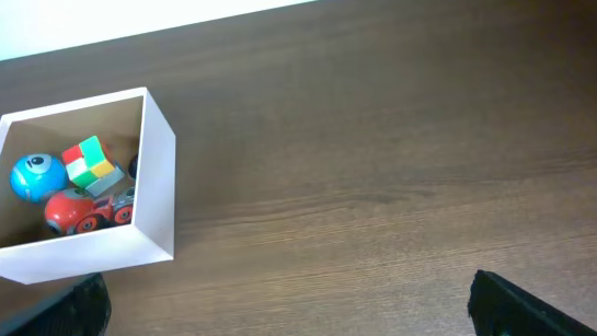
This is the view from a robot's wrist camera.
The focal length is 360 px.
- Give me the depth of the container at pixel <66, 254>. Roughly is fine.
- about 35 cm
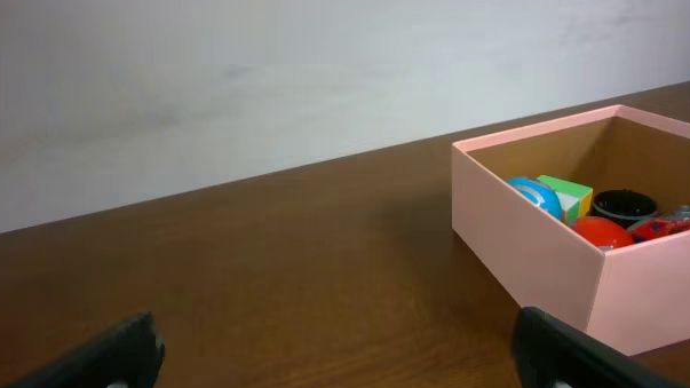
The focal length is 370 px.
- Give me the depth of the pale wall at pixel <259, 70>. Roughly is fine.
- about 56 cm
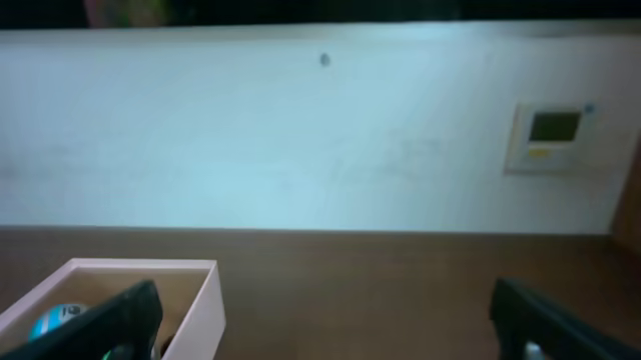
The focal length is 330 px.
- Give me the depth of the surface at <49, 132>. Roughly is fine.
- about 63 cm
